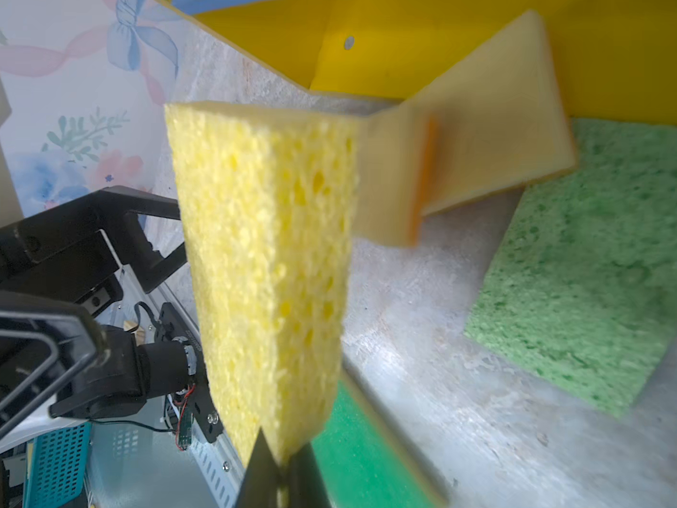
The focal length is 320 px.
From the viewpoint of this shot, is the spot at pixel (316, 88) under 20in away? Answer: yep
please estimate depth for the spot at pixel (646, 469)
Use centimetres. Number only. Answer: 17.2
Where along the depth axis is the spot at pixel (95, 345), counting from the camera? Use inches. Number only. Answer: 3.3
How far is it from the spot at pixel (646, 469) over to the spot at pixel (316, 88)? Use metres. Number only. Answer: 0.301
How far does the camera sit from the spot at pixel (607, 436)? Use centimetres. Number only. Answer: 17.9
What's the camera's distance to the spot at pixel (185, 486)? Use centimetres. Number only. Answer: 39.3
